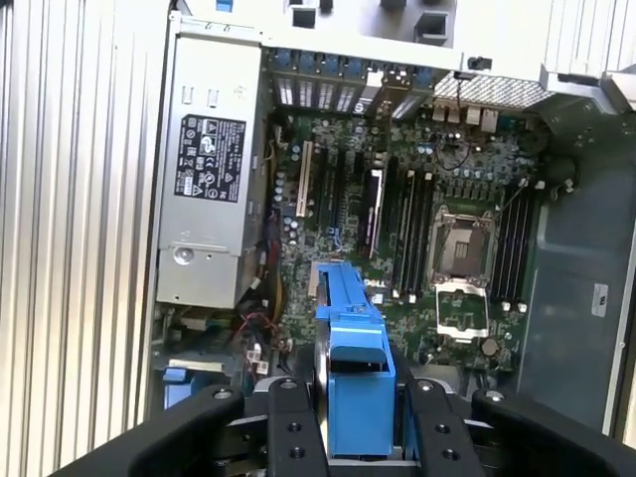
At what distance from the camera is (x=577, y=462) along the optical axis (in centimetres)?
8.7

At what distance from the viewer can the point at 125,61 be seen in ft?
1.524

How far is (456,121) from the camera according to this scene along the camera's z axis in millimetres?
448

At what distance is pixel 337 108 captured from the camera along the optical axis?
0.438 metres

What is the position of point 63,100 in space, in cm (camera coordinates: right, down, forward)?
(-30.4, -16.9, 46.1)

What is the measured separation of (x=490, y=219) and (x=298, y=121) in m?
0.256

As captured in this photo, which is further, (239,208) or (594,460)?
(239,208)

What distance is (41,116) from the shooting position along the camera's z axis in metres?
0.463

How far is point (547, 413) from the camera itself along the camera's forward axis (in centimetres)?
10.0

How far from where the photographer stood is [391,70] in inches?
13.06

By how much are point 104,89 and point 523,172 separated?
51.2 cm

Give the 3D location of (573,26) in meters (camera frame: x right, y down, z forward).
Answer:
(0.306, -0.261, 0.466)

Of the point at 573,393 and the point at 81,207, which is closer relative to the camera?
the point at 573,393

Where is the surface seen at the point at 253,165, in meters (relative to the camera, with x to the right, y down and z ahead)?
(-0.055, -0.066, 0.333)

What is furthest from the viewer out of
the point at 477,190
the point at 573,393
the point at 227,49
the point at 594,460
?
the point at 477,190

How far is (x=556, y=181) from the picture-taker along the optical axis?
1.480 feet

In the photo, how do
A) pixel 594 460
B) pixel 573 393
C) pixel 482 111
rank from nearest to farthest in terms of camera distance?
pixel 594 460 → pixel 573 393 → pixel 482 111

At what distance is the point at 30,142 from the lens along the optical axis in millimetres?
462

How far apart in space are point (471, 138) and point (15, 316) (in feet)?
1.949

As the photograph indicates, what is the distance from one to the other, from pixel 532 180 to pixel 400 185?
0.530 feet

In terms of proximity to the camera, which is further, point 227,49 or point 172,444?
point 227,49

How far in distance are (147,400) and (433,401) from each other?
296 mm

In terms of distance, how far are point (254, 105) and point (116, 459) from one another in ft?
0.905
